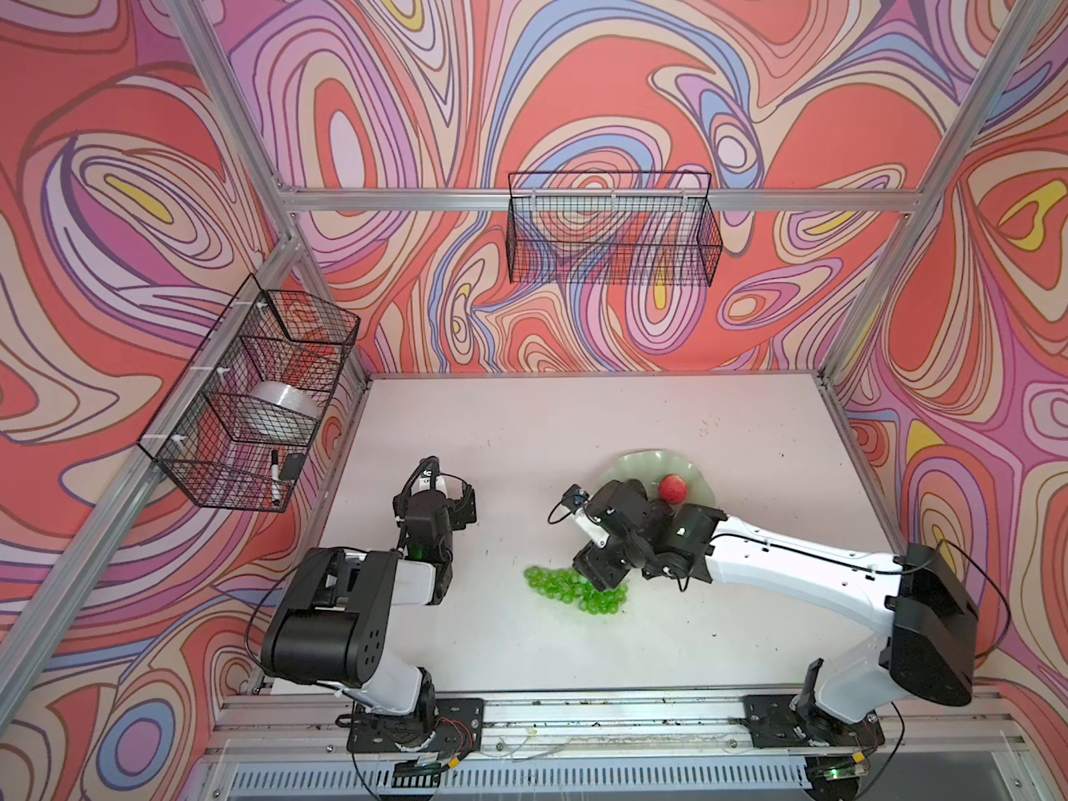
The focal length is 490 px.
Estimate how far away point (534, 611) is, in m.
0.87
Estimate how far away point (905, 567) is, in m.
0.46
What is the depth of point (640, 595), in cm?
88.3
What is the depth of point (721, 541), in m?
0.54
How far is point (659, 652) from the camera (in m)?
0.82
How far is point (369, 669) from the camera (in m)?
0.47
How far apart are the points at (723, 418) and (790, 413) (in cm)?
16.6
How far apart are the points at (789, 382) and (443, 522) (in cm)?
95.5
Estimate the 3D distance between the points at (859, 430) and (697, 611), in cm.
63.8
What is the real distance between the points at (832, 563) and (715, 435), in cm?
65.9
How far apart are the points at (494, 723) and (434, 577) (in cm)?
27.0
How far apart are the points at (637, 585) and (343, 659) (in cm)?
56.1
